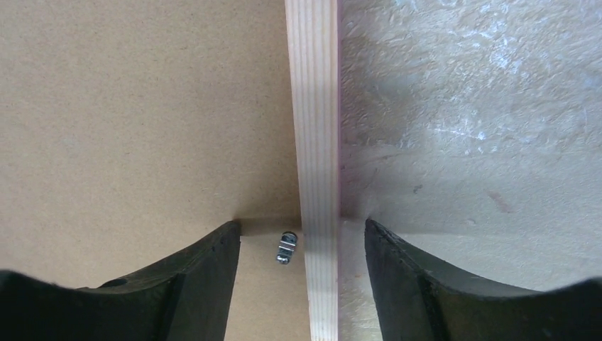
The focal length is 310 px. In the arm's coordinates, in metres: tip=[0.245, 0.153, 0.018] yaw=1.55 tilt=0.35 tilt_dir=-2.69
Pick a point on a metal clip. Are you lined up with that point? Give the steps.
Metal clip: at (286, 249)
Spot straight below the gripper: (302, 229)
Gap right in the image ≈ -0.009 m
Gap up in the image ≈ -0.015 m
Image right, in the arm's axes = (cos(yaw), sin(yaw)) = (cos(1.55), sin(1.55)) = (0.021, 1.000)
Image up, in the arm's axes = (-sin(yaw), cos(yaw)) = (-1.000, 0.021)
Move = gap right · image right + gap up · image up = -0.009 · (0.021, 1.000) + (-0.015) · (-1.000, 0.021) = (0.015, -0.009) m
New position = tip + move = (0.245, 0.153) + (0.015, -0.009) = (0.260, 0.144) m
Length of the move = √(0.015² + (-0.009)²) = 0.017 m
Lined up (within 0.02 m)? 0.017 < 0.02, so yes
